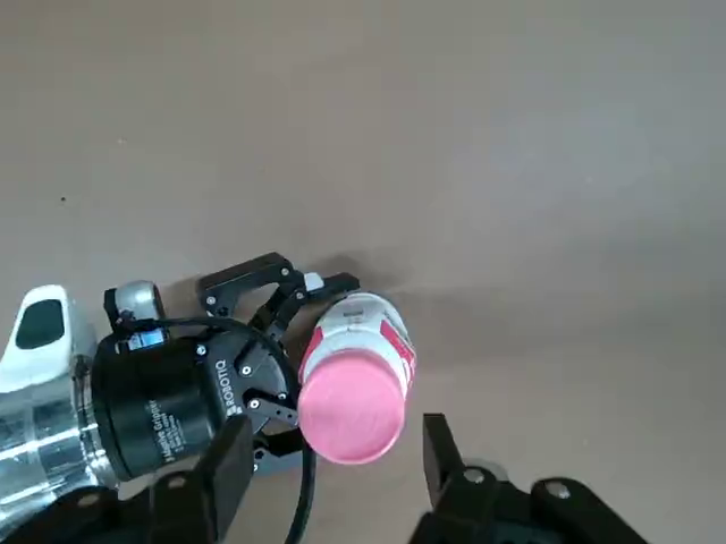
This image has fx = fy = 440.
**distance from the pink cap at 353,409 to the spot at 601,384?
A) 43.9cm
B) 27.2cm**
B)

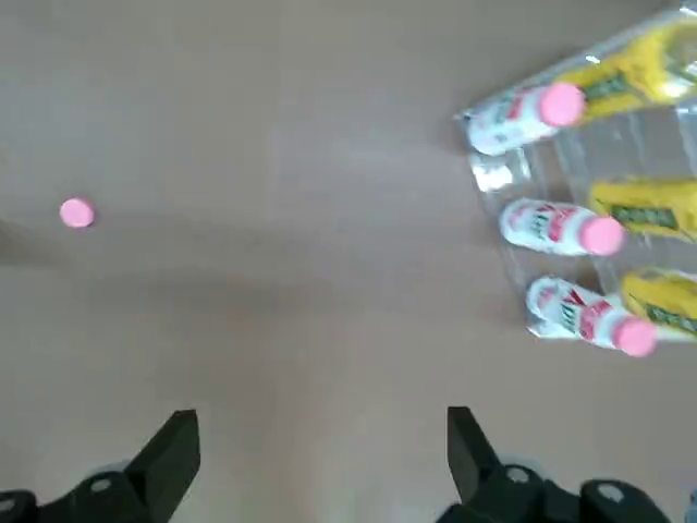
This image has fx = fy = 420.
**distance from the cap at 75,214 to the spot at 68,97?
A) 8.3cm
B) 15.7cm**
B)

